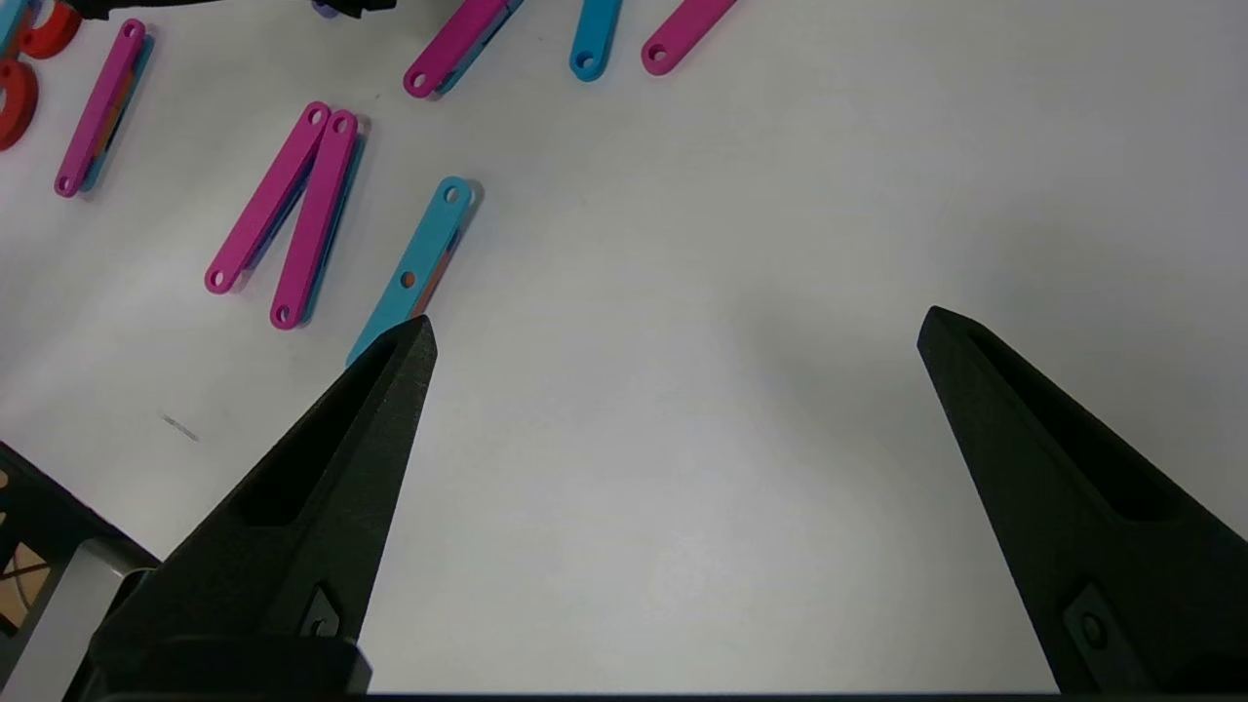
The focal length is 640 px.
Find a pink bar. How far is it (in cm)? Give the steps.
Pixel: (279, 183)
Edge pixels: (213, 292), (326, 105)
Apparent size = sqrt((326 - 213)**2 + (292 - 105)**2) = 218 px
Physical size ~ 12.8 cm
Depth = focal length * physical size / apparent size = 640 * 12.8 / 218 = 37.6 cm
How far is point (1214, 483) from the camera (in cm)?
23.0
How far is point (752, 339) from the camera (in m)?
0.286
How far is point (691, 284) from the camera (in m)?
0.298
